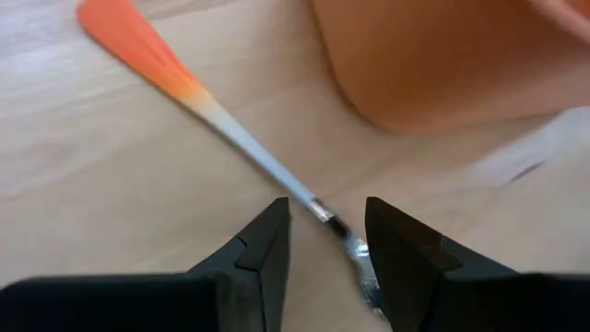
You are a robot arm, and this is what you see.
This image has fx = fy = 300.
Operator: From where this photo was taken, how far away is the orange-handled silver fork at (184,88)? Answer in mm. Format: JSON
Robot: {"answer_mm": 114}
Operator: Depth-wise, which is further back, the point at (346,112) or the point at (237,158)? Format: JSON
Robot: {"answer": "point at (346,112)"}
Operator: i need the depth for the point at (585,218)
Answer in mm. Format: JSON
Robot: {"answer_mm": 162}
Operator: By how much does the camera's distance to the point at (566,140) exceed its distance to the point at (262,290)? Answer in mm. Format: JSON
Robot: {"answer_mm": 117}
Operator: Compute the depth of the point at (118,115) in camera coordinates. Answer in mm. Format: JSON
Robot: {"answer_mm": 105}
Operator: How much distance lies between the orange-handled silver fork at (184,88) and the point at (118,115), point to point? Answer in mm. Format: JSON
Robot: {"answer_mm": 25}
